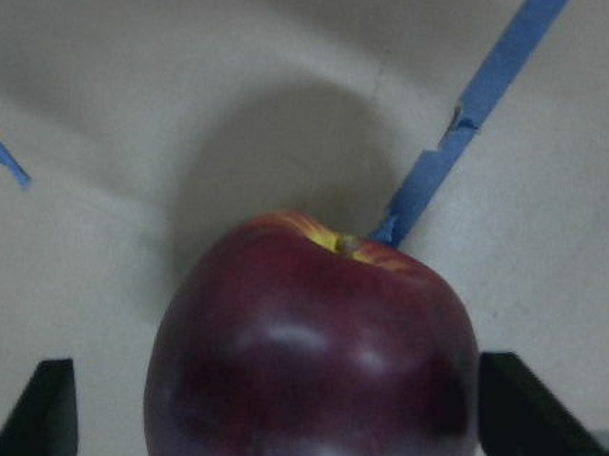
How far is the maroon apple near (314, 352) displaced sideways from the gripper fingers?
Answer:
right 0.7 cm
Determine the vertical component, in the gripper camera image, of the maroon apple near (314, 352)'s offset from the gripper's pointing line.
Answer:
up 1.4 cm
